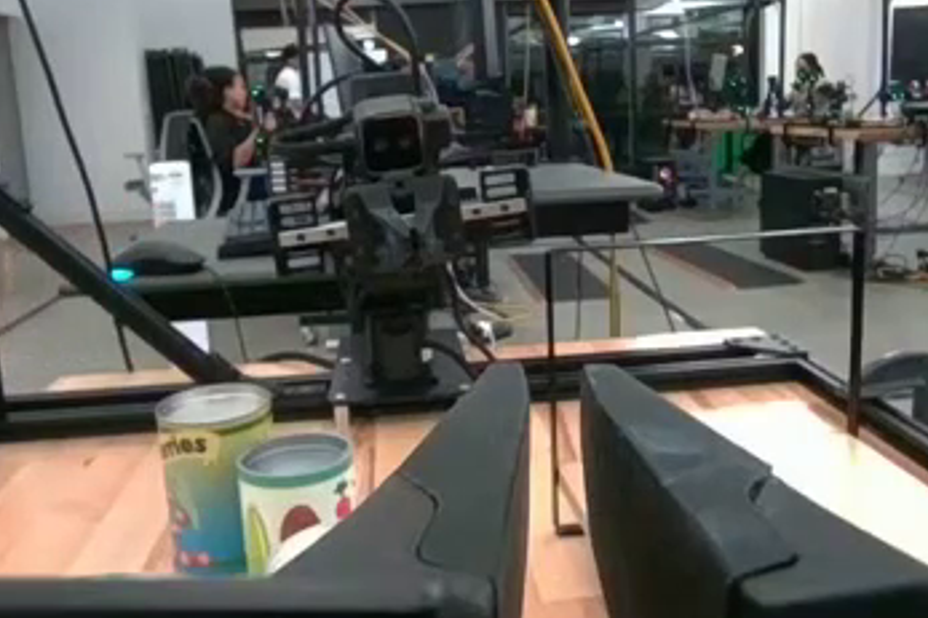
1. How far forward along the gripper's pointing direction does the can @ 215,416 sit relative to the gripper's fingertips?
33.6 cm
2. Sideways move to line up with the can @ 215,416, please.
left 16.4 cm
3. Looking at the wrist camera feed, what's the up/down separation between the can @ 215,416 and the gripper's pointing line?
down 21.1 cm
